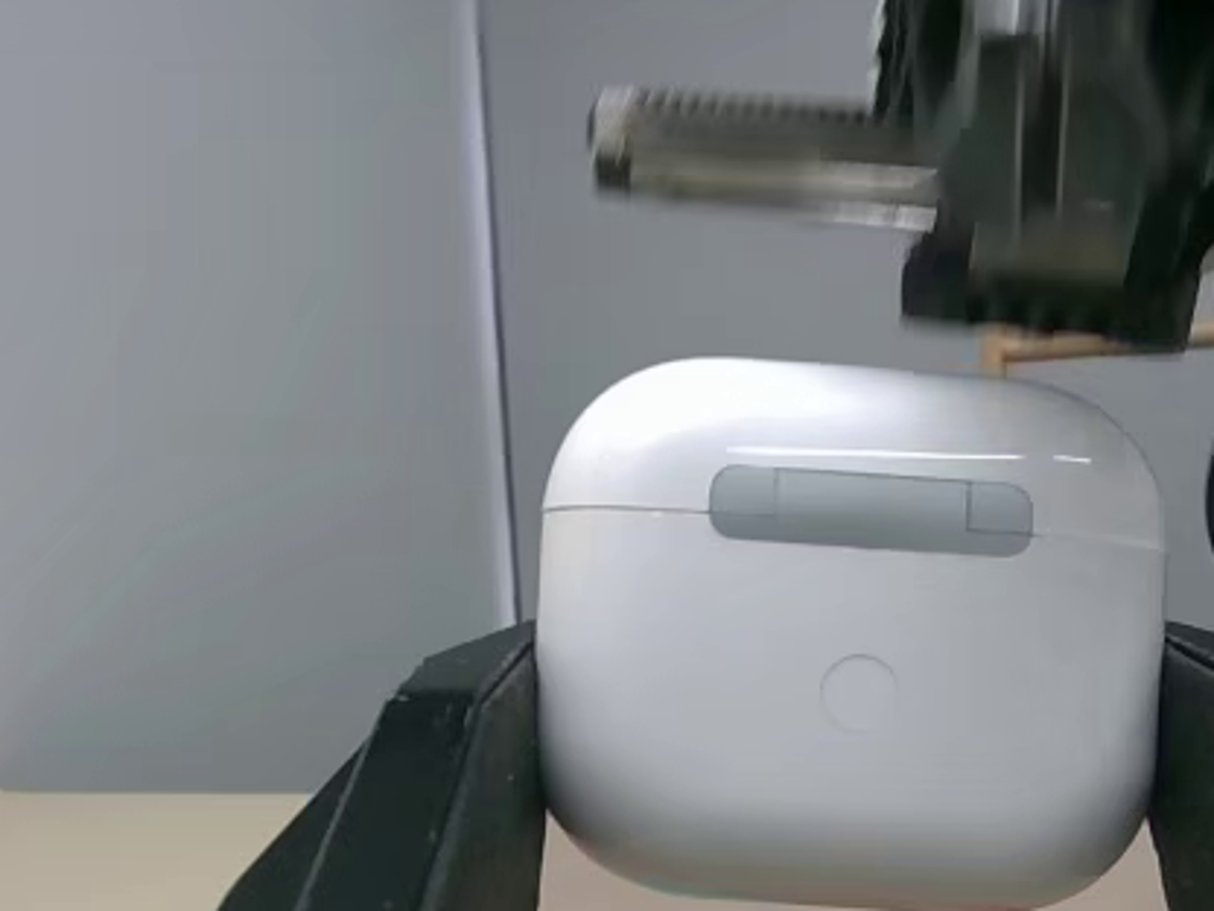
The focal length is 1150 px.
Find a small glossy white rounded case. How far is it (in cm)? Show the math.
Pixel: (850, 661)
Opposite edges: (537, 616), (1161, 654)
Size in pixels = sqrt((1161 - 537)**2 + (654 - 616)**2) = 625 px
True size ~ 5.0 cm
Distance from the camera = focal length * true size / size in pixels = 1150 * 5.0 / 625 = 9.2 cm
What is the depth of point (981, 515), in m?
0.09
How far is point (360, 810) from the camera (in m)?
0.07
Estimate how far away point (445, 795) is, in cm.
7.1
